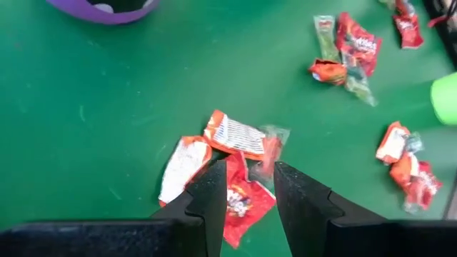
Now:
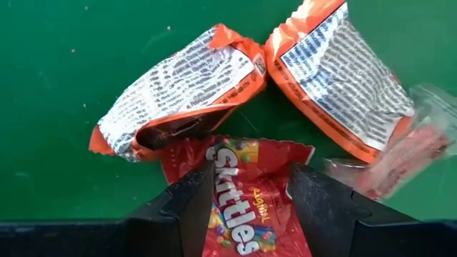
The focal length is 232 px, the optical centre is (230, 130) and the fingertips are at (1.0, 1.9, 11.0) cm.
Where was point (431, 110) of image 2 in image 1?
[269, 132]
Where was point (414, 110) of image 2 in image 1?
[264, 134]
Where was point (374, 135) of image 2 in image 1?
[257, 149]
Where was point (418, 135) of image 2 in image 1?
[270, 142]
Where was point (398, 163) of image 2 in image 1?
[270, 155]
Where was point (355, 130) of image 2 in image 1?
[250, 150]
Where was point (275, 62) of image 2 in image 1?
[211, 140]
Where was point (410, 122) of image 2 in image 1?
[265, 139]
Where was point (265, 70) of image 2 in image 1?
[209, 144]
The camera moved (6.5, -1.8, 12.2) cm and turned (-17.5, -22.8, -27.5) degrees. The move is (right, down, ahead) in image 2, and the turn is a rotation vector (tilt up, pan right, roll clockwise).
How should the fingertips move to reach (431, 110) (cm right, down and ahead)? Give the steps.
In image 1: (269, 132)
Lens distortion: small
With the camera's turn undone = (269, 132) rotated by (17.5, 22.8, 27.5) degrees = (389, 103)
Shift in x = 389 - 431 = -42 px
Pixels from centre = 389 - 230 = 159 px
Depth = (focal length * move right - pixels from centre * move ahead) / shift = (232 * 6.5 - 159 * 12.2) / (-42) = (1508 - 1939.8) / (-42) = -431.8 / (-42) = 10.3 cm
Right of the camera: about 9.1 cm
Down from the camera: about -0.9 cm
From the fingertips = (right, down, depth) - fingertips = (9.1, -0.9, 10.3) - (1.0, 1.9, 11.0) = (8.1, -2.8, -0.7) cm
Would the fingertips close on that exact spot? no
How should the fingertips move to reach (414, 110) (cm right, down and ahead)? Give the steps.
In image 1: (264, 134)
Lens distortion: small
With the camera's turn undone = (264, 134) rotated by (17.5, 22.8, 27.5) degrees = (381, 102)
Shift in x = 381 - 414 = -33 px
Pixels from centre = 381 - 230 = 151 px
Depth = (focal length * move right - pixels from centre * move ahead) / shift = (232 * 6.5 - 151 * 12.2) / (-33) = (1508 - 1842.2) / (-33) = -334.2 / (-33) = 10.1 cm
Right of the camera = (x - centre x) * depth / focal length = (414 - 230) * 10.1 / 232 = 8.0 cm
Down from the camera = (y - centre y) * depth / focal length = (110 - 130) * 10.1 / 232 = -0.9 cm
From the fingertips = (right, down, depth) - fingertips = (8.0, -0.9, 10.1) - (1.0, 1.9, 11.0) = (7.0, -2.8, -0.9) cm
Would the fingertips close on that exact spot? no
